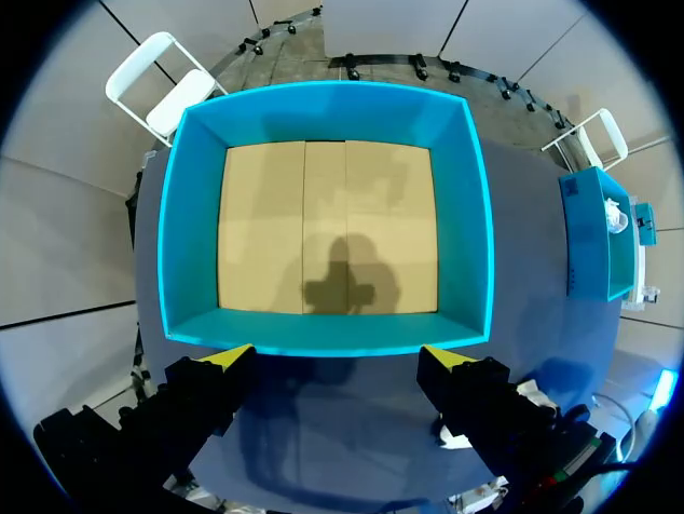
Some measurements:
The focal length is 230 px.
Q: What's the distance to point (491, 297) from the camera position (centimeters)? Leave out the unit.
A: 20.7
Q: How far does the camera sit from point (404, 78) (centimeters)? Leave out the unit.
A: 116.8
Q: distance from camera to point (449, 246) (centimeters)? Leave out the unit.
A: 30.4
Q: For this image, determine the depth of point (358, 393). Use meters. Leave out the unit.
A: 0.339
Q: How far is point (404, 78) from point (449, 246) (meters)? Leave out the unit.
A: 1.512
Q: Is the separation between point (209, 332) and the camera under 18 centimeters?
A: Nope
